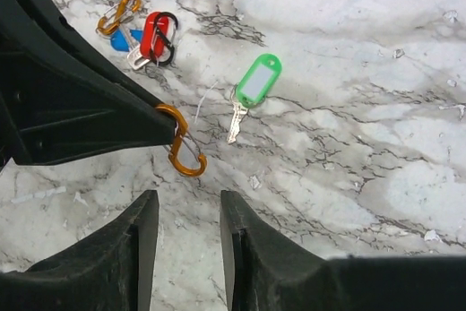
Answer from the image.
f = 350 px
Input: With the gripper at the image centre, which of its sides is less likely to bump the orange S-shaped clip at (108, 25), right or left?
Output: right
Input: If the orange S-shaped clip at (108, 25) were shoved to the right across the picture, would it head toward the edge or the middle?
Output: the middle
